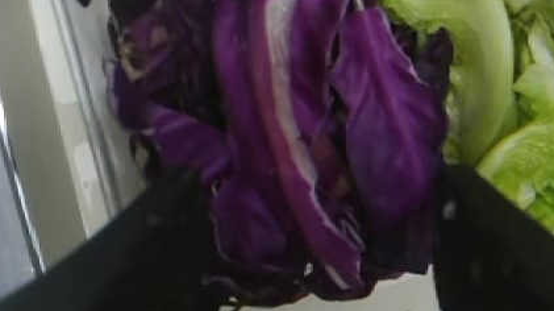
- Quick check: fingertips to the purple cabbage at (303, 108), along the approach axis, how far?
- That'd be 2.4 inches.
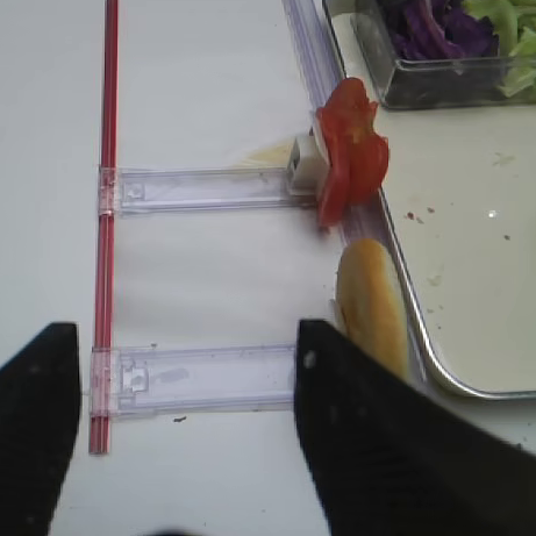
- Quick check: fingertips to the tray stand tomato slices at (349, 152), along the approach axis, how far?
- That'd be 10.0 inches.
